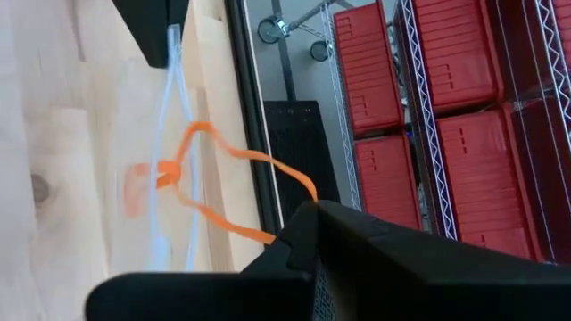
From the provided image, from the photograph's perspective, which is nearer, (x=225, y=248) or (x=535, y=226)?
(x=225, y=248)

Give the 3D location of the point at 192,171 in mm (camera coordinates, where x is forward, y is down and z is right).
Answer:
(332, 11, -109)

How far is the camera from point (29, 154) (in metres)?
0.233

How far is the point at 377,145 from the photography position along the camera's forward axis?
1.186 meters

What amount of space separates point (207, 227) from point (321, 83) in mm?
1602

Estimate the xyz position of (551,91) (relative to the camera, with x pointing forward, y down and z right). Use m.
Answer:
(0.777, -0.192, 0.719)

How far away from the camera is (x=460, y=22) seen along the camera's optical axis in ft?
3.178

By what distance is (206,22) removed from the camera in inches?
14.99

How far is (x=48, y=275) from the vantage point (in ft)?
0.750

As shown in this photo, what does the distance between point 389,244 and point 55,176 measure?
28.3 cm

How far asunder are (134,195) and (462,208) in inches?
39.03

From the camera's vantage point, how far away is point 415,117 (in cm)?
109.5

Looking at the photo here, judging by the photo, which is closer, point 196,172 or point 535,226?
point 196,172

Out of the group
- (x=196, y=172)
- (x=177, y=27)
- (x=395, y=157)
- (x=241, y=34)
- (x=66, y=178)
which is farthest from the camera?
(x=395, y=157)

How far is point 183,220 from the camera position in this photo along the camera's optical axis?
315 mm

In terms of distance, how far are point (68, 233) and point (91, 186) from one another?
4.2 centimetres

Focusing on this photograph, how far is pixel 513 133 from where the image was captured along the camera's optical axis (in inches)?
36.34

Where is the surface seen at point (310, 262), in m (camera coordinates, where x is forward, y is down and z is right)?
(0.060, 0.021, 0.005)

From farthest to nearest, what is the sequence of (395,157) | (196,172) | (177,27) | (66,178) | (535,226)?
(395,157) → (535,226) → (196,172) → (66,178) → (177,27)

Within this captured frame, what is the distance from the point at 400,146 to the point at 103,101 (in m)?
1.089

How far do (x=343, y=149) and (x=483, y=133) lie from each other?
1.628ft

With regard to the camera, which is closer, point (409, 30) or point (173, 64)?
point (173, 64)

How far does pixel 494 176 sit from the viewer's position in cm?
92.8
